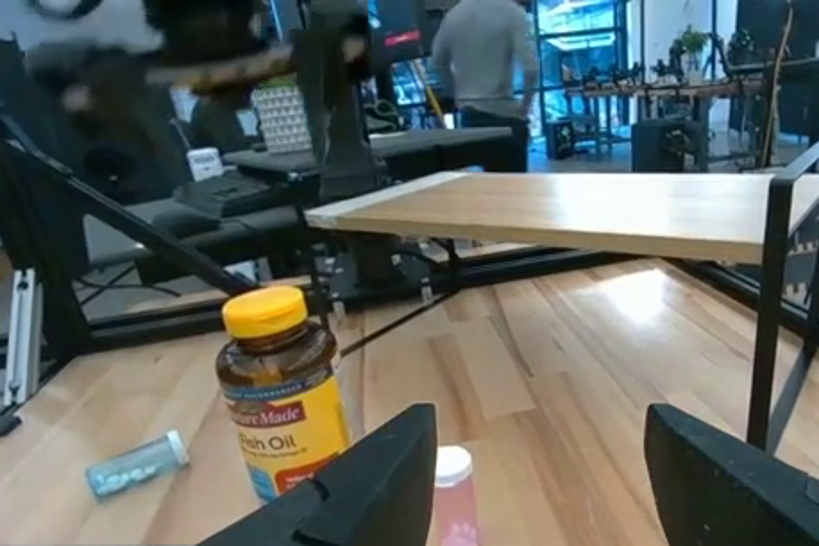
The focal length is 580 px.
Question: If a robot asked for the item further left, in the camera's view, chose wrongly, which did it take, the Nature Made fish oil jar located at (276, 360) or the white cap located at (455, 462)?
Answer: the white cap

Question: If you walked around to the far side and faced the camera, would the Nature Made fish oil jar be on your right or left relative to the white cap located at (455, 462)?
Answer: right

